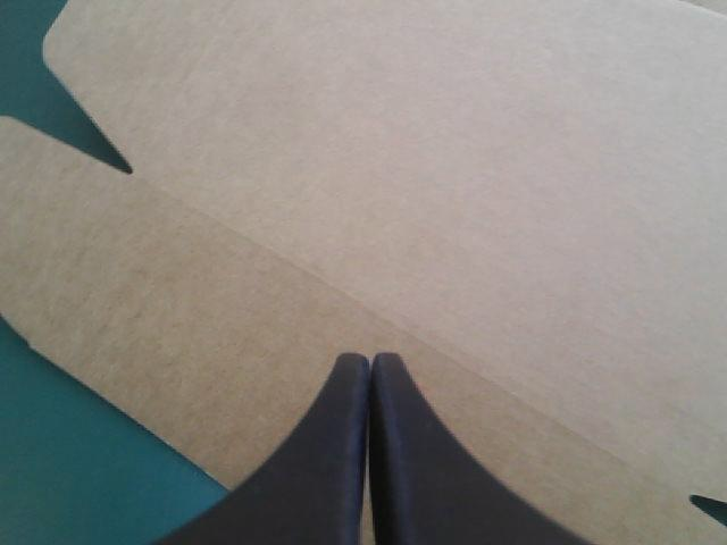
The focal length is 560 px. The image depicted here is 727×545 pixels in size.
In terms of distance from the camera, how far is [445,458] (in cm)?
8.0

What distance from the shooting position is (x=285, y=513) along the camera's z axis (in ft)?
0.212

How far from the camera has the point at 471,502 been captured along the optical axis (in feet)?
0.224

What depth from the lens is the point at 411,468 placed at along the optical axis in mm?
77

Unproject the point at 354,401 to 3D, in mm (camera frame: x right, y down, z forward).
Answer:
(-1, 27, 96)

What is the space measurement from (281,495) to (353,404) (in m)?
0.027

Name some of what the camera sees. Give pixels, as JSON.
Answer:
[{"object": "brown lid", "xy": [398, 170]}]

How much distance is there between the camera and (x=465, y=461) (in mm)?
79

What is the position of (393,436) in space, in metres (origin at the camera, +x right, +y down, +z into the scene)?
(0.005, 0.029, 0.085)

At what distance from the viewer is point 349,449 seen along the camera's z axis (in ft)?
0.268

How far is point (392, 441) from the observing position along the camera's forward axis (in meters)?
0.084

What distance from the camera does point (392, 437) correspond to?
85mm
